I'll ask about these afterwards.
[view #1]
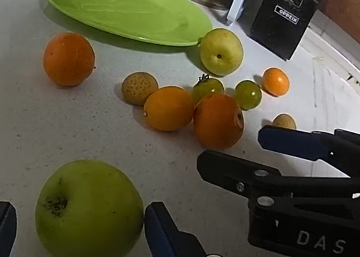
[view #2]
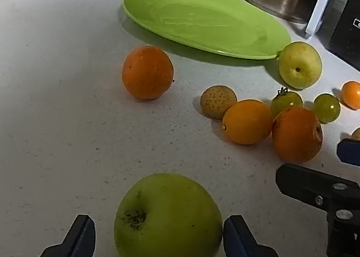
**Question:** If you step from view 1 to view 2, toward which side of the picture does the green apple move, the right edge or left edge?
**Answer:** Right edge.

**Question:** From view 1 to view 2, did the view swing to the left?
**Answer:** Yes.

